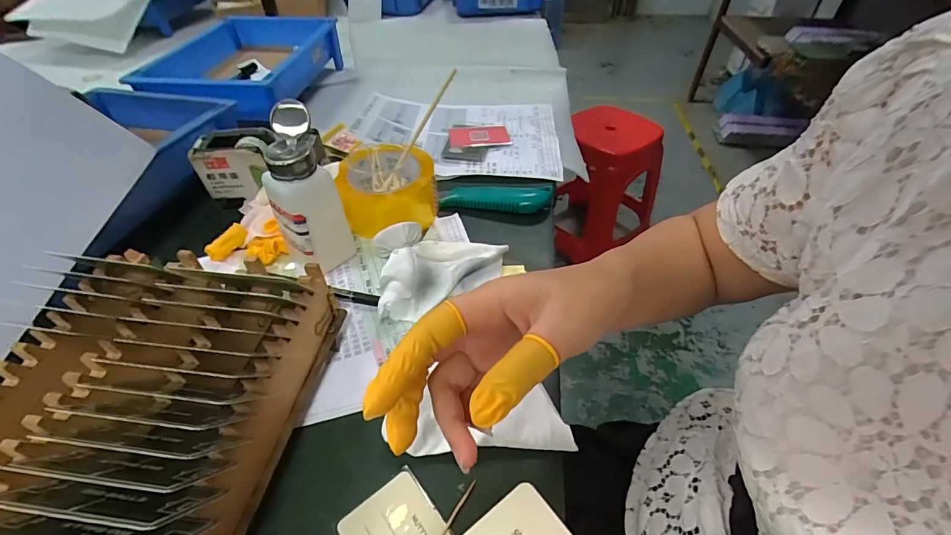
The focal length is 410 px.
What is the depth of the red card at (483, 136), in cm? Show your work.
Edge pixels: (449, 138), (509, 136)
Actual span across the line of sight ≈ 8.7 cm
Span in the image = √((509 - 449)² + (138 - 136)²) = 60 px
Distance from the camera = focal length × actual span / span in the image = 410 × 8.7 / 60 = 59.4 cm
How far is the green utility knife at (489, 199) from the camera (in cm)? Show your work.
Edge pixels: (438, 200), (553, 199)
Actual span across the line of sight ≈ 13.7 cm
Span in the image = √((553 - 438)² + (200 - 199)²) = 115 px
Distance from the camera = focal length × actual span / span in the image = 410 × 13.7 / 115 = 48.8 cm
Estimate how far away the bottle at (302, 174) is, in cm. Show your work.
Edge pixels: (272, 108), (333, 269)
Actual span across the line of sight ≈ 16.0 cm
Span in the image = √((333 - 272)² + (269 - 108)²) = 172 px
Distance from the camera = focal length × actual span / span in the image = 410 × 16.0 / 172 = 38.1 cm
